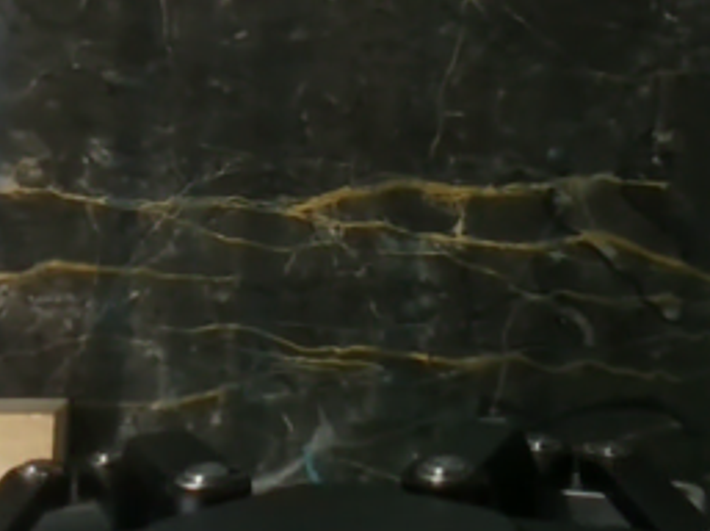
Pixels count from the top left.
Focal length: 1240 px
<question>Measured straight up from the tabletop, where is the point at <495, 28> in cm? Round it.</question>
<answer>Its height is 0cm.</answer>
